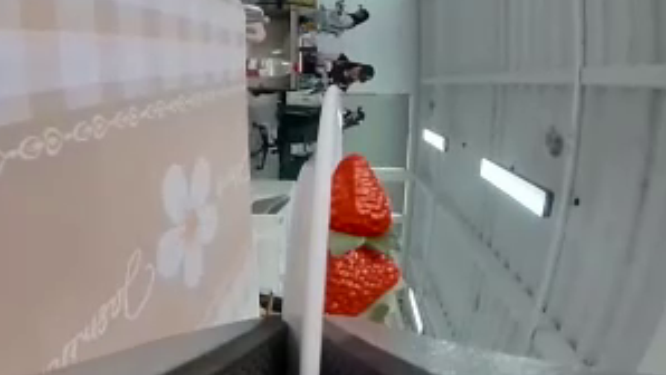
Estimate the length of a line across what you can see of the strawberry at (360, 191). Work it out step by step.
Physical span ~ 3.5 cm
Opposite edges: (360, 155), (360, 237)
Span in pixels = 237 - 155 = 82 px
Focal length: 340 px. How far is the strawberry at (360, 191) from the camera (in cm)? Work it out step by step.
Depth = focal length * physical span / span in pixels = 340 * 3.5 / 82 = 14.5 cm
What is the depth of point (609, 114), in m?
1.72
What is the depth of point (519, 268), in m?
2.87
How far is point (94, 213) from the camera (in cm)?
24.9
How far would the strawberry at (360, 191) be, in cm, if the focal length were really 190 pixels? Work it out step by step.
Depth = focal length * physical span / span in pixels = 190 * 3.5 / 82 = 8.1 cm
